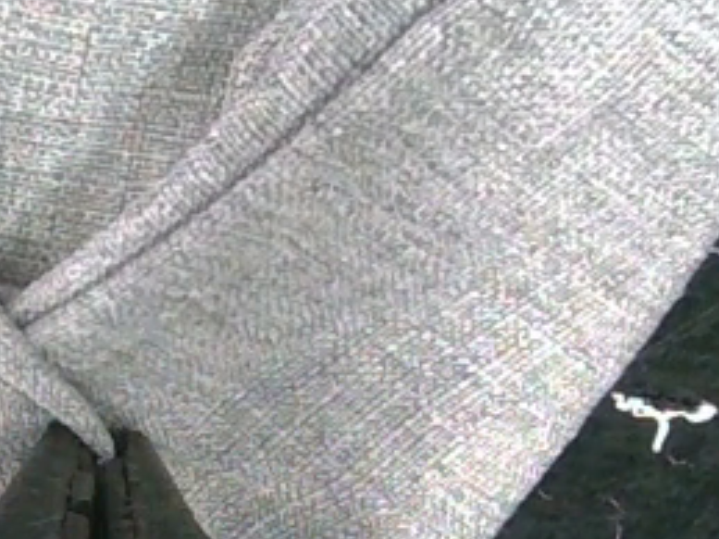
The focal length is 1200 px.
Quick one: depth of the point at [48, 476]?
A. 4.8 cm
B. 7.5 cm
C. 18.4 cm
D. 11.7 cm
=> D
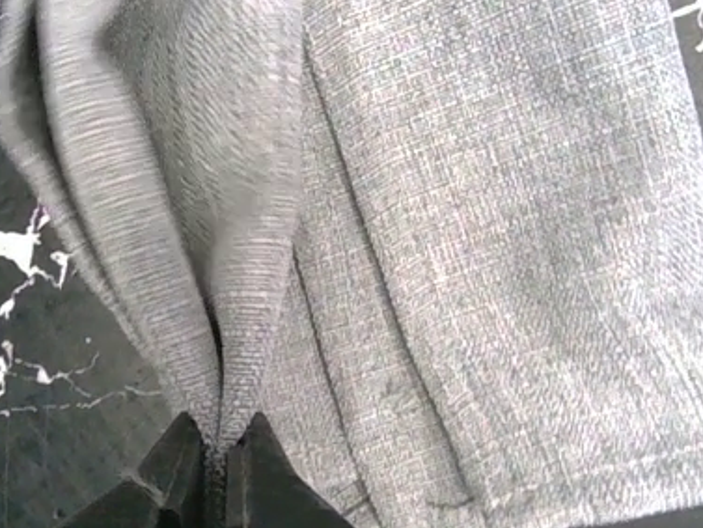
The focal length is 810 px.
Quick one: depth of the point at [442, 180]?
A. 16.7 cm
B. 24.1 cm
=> A
